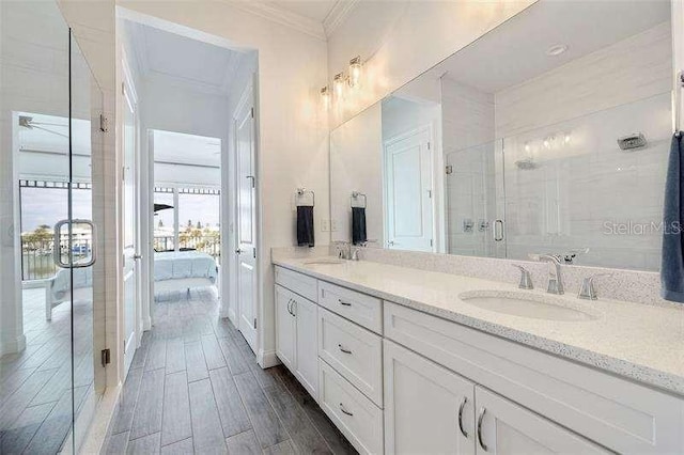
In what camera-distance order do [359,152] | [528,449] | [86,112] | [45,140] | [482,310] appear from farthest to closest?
1. [359,152]
2. [86,112]
3. [45,140]
4. [482,310]
5. [528,449]

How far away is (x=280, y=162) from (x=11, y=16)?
1.58 metres

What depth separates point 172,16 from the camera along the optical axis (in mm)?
2172

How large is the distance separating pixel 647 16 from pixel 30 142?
2519 millimetres

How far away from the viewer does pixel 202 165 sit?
7.39 m

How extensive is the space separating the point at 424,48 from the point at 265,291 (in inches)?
81.1

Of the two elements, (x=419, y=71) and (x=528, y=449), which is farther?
(x=419, y=71)

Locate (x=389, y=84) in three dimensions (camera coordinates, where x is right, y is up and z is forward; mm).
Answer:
(336, 1009, 2121)

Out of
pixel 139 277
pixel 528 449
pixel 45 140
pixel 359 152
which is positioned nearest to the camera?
pixel 528 449

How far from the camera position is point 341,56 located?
2.61m

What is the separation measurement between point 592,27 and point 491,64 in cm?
41

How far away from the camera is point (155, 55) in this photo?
3.09 metres

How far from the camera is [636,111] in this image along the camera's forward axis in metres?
1.00

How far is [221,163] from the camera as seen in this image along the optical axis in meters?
3.77

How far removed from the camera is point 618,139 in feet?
3.44

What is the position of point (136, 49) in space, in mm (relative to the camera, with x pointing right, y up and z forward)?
(-1978, 1711, 2885)

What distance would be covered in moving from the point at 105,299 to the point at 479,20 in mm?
2766

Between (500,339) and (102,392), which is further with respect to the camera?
(102,392)

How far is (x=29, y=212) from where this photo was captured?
1.37 meters

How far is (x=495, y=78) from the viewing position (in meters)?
1.44

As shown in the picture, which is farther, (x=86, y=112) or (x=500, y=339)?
(x=86, y=112)

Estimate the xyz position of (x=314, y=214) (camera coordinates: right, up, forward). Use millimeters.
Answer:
(-244, 120, 2689)

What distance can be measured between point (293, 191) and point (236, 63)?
1680 millimetres
